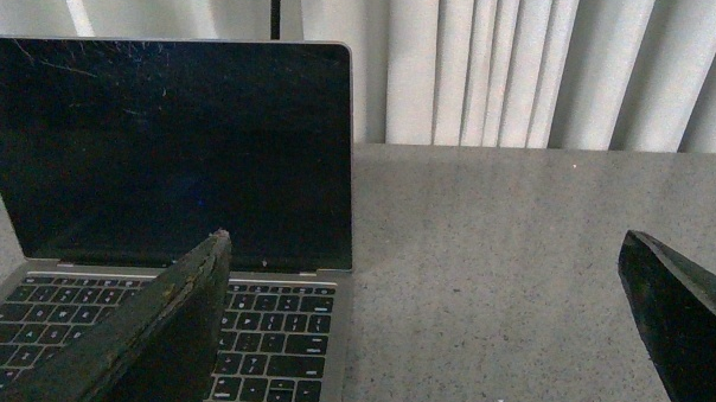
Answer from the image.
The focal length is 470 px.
With respect to the gripper tips, the lateral displacement of the laptop seen at (178, 146) is 0.170 m to the left.
The remaining forward travel before the fingers are even with the laptop seen at (178, 146) is 0.246 m.
